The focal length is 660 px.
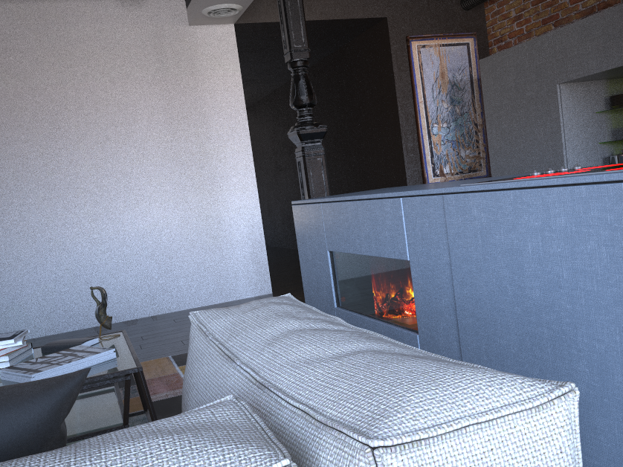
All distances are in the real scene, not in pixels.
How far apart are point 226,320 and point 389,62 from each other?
5455 millimetres

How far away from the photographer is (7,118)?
5.26 m

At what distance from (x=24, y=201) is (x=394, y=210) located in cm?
376

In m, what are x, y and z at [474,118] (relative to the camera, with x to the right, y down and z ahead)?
(1.64, -1.15, 6.64)

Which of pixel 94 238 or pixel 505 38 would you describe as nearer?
pixel 94 238

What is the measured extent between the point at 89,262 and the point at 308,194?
236cm

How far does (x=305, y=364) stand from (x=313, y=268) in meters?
2.69

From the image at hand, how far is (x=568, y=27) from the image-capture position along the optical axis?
4722 millimetres

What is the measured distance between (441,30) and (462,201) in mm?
4856

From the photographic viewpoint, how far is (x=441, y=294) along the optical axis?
2.37 meters

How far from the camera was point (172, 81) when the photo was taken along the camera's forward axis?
18.6 feet

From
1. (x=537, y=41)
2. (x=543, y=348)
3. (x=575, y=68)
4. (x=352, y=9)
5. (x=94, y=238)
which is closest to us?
(x=543, y=348)

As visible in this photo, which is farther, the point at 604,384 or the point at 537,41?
the point at 537,41

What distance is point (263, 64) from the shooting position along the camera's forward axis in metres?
7.85

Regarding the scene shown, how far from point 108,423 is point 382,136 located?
5.05m

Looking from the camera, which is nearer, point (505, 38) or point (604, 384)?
point (604, 384)

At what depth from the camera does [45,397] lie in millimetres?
866

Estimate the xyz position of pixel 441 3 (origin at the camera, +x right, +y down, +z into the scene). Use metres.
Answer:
(1.29, -2.27, 6.55)

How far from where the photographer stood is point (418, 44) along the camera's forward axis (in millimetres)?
6414

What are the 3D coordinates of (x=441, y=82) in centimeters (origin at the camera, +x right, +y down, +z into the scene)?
(128, -149, 651)

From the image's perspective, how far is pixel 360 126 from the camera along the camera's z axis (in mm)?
7280

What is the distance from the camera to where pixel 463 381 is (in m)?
0.73

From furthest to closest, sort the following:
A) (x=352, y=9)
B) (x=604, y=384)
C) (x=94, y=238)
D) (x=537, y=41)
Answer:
(x=352, y=9), (x=94, y=238), (x=537, y=41), (x=604, y=384)
